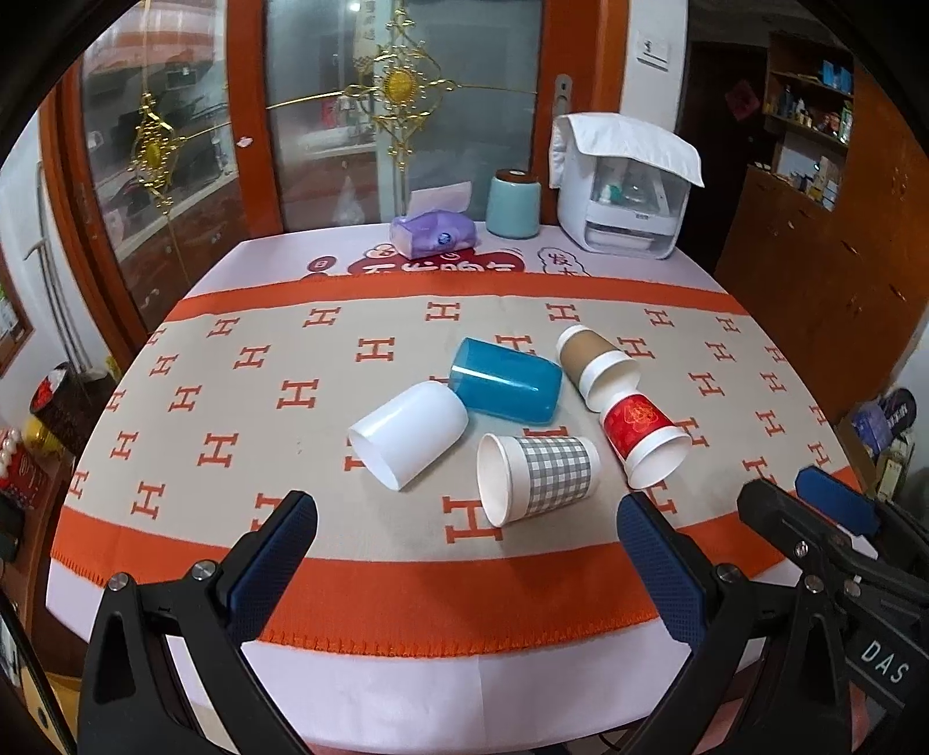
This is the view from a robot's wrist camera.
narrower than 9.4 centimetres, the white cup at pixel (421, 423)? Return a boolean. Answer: True
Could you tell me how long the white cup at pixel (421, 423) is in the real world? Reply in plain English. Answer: That's around 10.1 centimetres.
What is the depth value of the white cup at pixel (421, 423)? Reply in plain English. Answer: Depth: 28.7 centimetres.
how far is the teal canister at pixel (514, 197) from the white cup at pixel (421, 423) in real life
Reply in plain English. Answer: Close to 53.5 centimetres.
